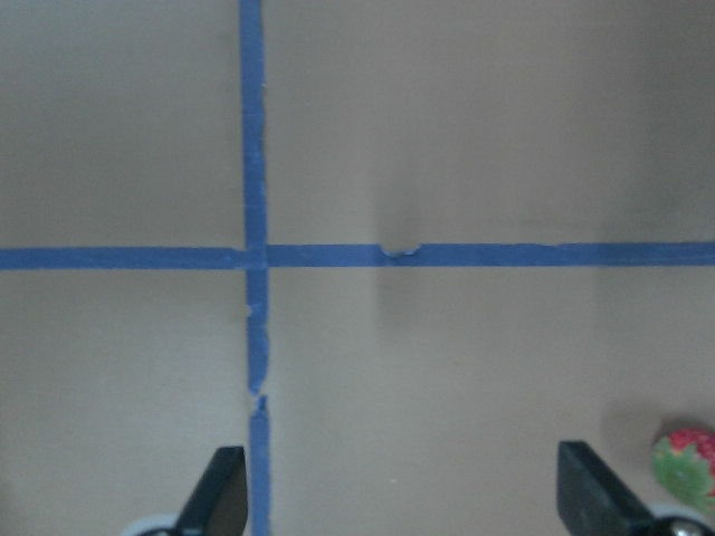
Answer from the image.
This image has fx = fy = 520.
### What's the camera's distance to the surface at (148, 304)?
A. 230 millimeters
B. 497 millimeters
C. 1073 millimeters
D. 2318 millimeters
A.

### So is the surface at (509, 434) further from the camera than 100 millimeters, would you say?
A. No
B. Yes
B.

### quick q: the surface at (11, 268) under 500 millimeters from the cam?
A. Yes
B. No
A.

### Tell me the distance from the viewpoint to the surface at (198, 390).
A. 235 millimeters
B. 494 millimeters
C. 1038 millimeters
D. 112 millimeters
A.

